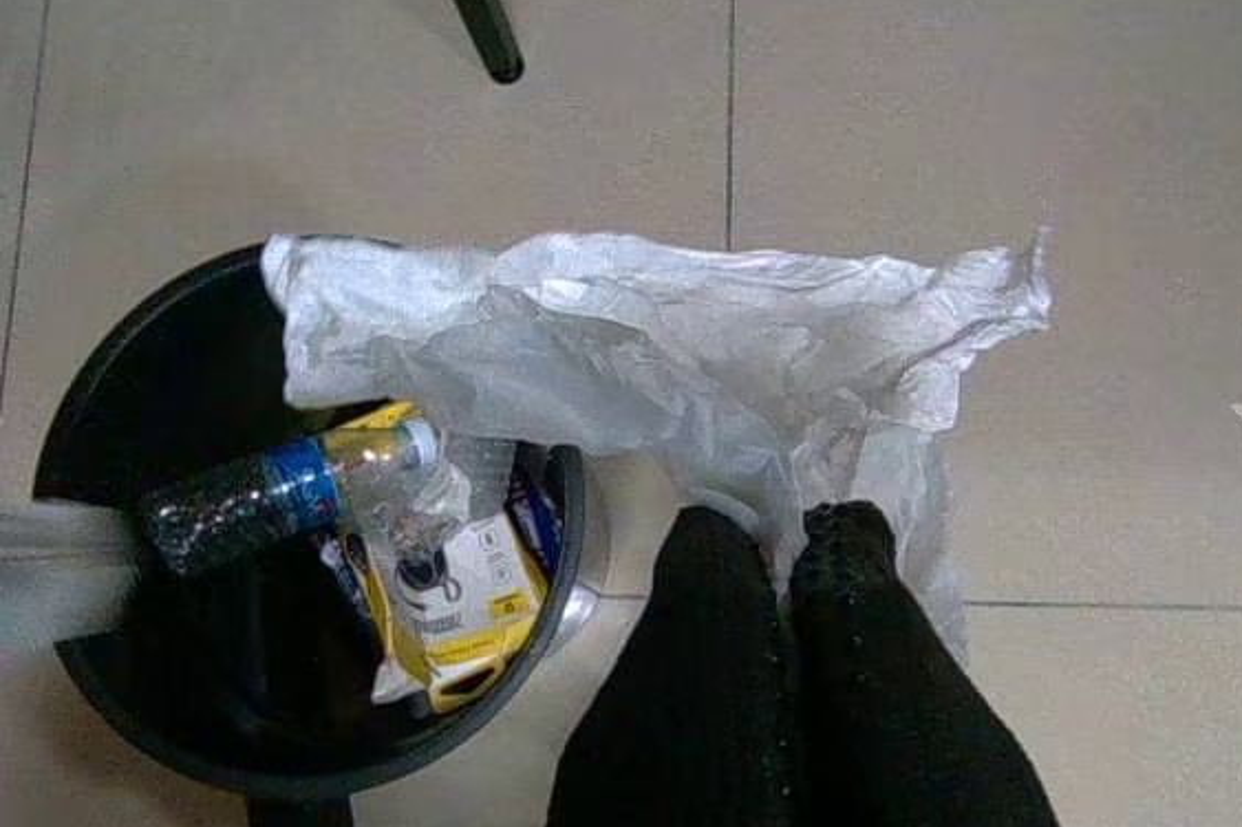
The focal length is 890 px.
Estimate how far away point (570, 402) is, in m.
0.117
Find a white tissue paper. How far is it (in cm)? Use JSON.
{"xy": [790, 382], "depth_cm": 11.7}
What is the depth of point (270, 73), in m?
0.690
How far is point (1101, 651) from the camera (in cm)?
61.7
